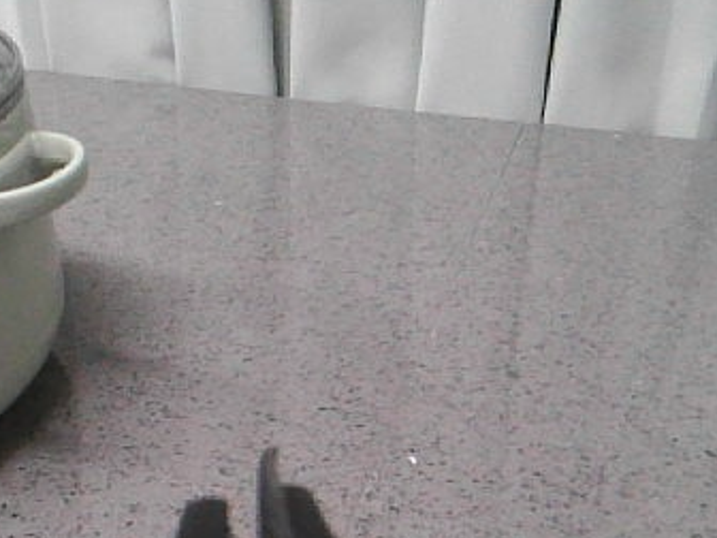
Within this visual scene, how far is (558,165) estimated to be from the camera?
70.0 centimetres

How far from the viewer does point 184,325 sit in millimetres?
510

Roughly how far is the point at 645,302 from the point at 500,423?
13.5cm

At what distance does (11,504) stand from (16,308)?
2.97 inches

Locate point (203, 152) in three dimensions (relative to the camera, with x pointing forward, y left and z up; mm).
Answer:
(708, 105, 79)

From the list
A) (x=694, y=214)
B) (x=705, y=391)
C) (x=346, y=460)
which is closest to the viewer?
(x=346, y=460)

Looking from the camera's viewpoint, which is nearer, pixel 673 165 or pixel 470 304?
pixel 470 304

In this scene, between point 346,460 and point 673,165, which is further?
point 673,165

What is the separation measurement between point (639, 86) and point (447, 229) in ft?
0.706

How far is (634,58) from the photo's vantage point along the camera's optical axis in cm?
73.6

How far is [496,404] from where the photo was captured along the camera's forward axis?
462 millimetres

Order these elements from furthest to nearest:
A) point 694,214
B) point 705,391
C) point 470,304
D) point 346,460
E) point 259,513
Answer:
point 694,214, point 470,304, point 705,391, point 346,460, point 259,513

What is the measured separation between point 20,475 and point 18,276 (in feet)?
0.261

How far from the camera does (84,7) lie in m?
0.819

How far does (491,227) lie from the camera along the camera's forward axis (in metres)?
0.618

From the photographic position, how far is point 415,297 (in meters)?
0.542

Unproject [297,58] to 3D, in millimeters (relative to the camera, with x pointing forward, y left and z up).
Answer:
(794, 46, 158)

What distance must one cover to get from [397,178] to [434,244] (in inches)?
3.64

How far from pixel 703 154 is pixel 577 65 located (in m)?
0.101

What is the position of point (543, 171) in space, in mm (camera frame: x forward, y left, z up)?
(692, -116, 62)

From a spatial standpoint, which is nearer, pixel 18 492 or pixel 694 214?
pixel 18 492

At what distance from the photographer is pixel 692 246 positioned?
1.981 ft

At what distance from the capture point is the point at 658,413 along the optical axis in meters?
0.462
